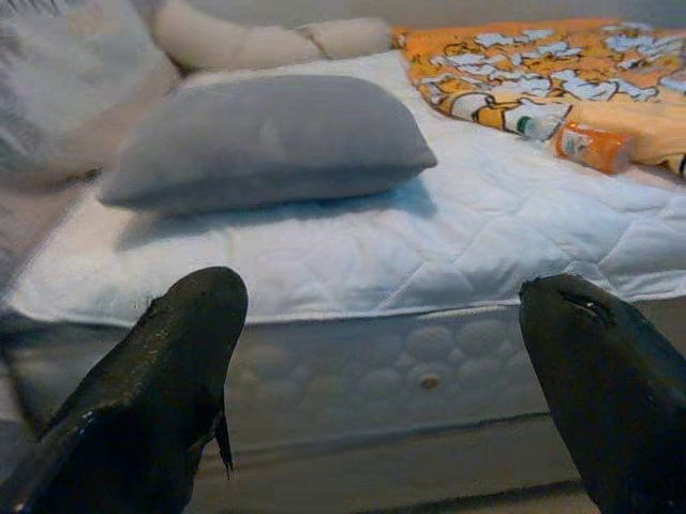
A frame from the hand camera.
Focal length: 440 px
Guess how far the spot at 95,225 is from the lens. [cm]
58.5 centimeters

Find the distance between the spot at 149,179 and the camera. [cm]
49.1 centimeters

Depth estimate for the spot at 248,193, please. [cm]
52.9 centimeters

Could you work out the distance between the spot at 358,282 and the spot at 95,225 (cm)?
36.5 centimeters

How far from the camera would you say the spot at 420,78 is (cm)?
106.2 centimeters

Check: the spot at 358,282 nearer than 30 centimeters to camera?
no

